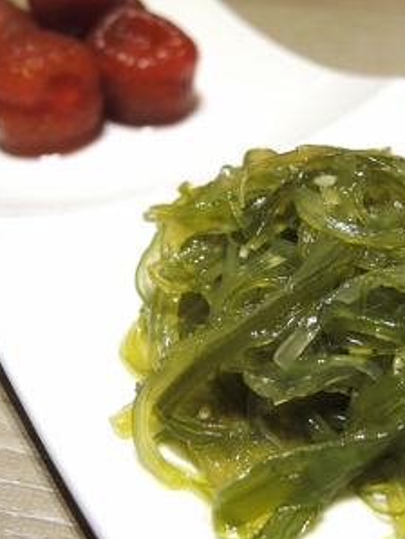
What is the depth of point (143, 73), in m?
0.189
